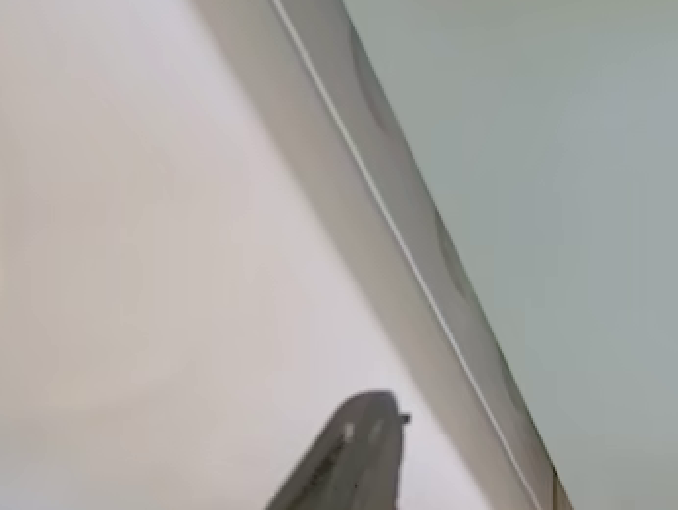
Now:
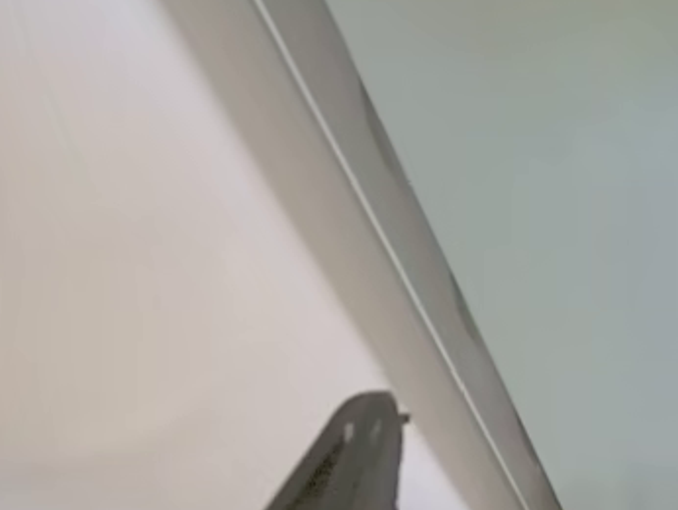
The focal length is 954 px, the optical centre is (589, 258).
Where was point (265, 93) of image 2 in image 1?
[260, 36]
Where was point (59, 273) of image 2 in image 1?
[62, 214]
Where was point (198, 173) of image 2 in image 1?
[197, 114]
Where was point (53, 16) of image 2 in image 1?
out of view
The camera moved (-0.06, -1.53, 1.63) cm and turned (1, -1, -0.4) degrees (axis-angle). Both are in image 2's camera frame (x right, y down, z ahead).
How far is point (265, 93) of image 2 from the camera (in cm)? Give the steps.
Match in image 1: (260, 36)
Lens distortion: small
Corrected for the turn = (260, 36) rotated by (-1, 1, 0.4) degrees = (281, 53)
Shift in y = 53 − 93 = -40 px
Pixels from centre = 53 − 258 = -205 px
Depth = (focal length × move down − pixels from centre × move ahead) / shift = (954 × (-1.53) − (-205) × 1.63) / (-40) = (-1459.62 − (-334.15)) / (-40) = -1125.47 / (-40) = 28.1 cm
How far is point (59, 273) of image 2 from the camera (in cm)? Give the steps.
Match in image 1: (62, 214)
Lens distortion: small
Corrected for the turn = (62, 214) rotated by (-1, 1, 0.4) degrees = (84, 227)
Shift in y = 227 − 273 = -46 px
Pixels from centre = 227 − 258 = -31 px
Depth = (focal length × move down − pixels from centre × move ahead) / shift = (954 × (-1.53) − (-31) × 1.63) / (-46) = (-1459.62 − (-50.53)) / (-46) = -1409.09 / (-46) = 30.6 cm
